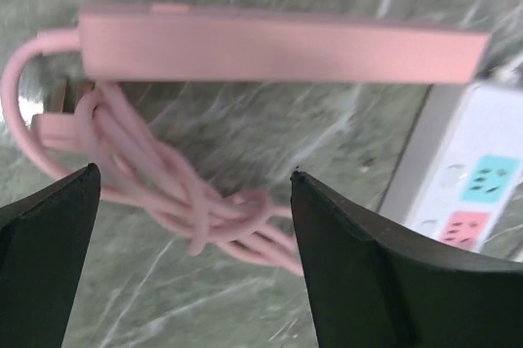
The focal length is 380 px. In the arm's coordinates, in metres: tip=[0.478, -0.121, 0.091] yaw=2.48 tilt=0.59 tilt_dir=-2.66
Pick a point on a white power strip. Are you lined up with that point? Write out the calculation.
White power strip: pixel (459, 171)
Where the gripper would land: (165, 120)
Offset right in the image ~ 0.183 m
Offset up in the image ~ -0.038 m
Image right, in the arm's axes = (cos(yaw), sin(yaw)) = (cos(2.48), sin(2.48)) = (-0.789, 0.614)
Image up, in the arm's axes = (-sin(yaw), cos(yaw)) = (-0.614, -0.789)
Move = offset right * image right + offset up * image up = 0.183 * (-0.789, 0.614) + (-0.038) * (-0.614, -0.789) = (-0.121, 0.142) m
New position = tip + move = (0.478, -0.121) + (-0.121, 0.142) = (0.357, 0.021) m
Length of the move = sqrt((-0.121)**2 + 0.142**2) = 0.187 m
Lined up (within 0.02 m)? 0.187 >= 0.02, so no
